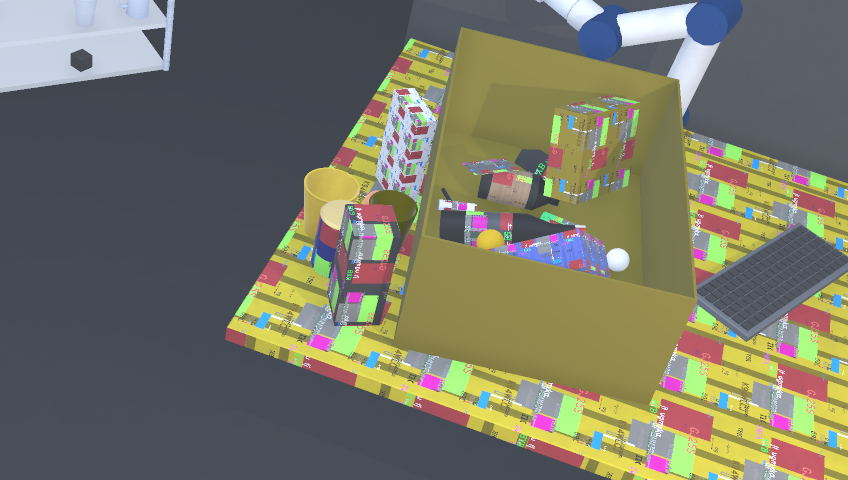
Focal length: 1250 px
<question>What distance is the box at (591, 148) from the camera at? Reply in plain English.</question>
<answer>From where the picture was taken, the box at (591, 148) is about 2.11 metres away.</answer>
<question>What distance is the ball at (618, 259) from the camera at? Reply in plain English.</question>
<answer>The camera sees the ball at (618, 259) at a depth of 2.10 metres.</answer>
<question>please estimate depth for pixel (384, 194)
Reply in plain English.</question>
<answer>Pixel (384, 194) has a depth from the camera of 2.03 metres.</answer>
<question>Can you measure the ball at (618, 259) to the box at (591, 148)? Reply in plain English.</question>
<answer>A string stretched from the ball at (618, 259) to the box at (591, 148) would measure 0.19 metres.</answer>
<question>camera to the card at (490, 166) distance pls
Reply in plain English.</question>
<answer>The range from the camera to the card at (490, 166) is 2.17 metres.</answer>
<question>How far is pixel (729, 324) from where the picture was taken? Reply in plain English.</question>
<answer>In this image, the depth of pixel (729, 324) is roughly 2.07 metres.</answer>
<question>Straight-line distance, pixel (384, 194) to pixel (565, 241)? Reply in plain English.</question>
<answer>The vector from pixel (384, 194) to pixel (565, 241) has a length of 0.37 metres.</answer>
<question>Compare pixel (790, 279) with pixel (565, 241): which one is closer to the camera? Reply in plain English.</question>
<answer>Of pixel (790, 279) and pixel (565, 241), the shallower in depth is pixel (565, 241).</answer>
